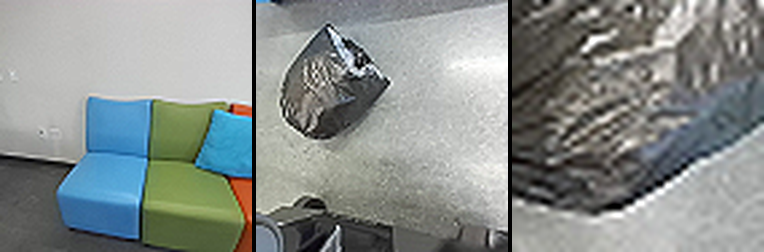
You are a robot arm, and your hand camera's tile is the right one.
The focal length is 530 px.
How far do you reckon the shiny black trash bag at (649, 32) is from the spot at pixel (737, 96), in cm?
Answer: It comes to 9.1cm.
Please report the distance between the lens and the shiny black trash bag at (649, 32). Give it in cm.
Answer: Roughly 36.7cm.
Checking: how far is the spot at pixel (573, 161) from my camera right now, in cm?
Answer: About 38.0cm.
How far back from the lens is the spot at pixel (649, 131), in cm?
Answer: Close to 38.0cm.
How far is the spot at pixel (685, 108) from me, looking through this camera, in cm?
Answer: Looks like 38.5cm.
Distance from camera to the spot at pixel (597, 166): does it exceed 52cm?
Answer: Nope
